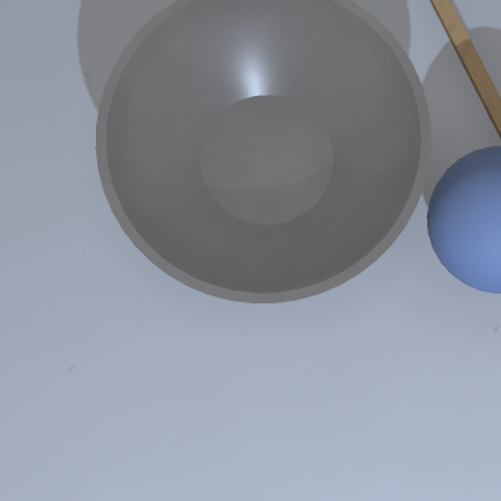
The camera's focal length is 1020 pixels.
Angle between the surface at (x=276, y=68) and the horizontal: 43 degrees
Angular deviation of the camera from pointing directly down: 9 degrees
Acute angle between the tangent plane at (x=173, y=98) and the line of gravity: 44 degrees
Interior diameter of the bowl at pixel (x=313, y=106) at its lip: 139 mm
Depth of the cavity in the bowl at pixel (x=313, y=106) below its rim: 45 mm
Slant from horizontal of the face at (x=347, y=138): 42 degrees
